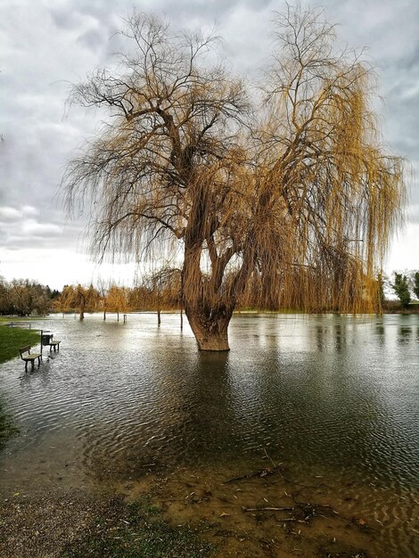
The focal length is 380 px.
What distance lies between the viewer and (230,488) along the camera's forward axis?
156 inches

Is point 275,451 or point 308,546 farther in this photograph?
point 275,451

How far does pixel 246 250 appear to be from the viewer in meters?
9.94

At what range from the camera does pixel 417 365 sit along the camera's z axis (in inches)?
479

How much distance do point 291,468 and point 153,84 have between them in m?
11.2

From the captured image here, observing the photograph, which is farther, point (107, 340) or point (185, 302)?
point (107, 340)

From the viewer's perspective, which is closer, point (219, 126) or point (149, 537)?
point (149, 537)

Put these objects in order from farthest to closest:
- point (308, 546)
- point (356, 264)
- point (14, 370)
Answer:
1. point (14, 370)
2. point (356, 264)
3. point (308, 546)

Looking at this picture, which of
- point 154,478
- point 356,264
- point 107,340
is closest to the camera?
point 154,478

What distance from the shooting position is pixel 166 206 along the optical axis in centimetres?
1204

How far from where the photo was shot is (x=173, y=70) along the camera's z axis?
11.6 meters

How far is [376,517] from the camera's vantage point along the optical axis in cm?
341

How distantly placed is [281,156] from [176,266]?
471 centimetres

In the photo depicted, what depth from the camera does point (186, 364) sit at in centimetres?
1206

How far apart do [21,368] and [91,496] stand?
8.72 meters

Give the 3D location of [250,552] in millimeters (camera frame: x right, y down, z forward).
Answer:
(310, 2087, 2902)

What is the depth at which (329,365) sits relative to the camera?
12336mm

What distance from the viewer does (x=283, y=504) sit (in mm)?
3602

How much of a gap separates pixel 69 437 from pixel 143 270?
676cm

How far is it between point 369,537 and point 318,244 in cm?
671

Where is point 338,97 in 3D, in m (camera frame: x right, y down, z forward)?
(3.25, -4.57, 9.58)

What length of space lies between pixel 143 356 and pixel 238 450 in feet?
32.2

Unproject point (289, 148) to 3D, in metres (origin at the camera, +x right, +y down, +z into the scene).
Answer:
(2.18, -3.58, 10.41)
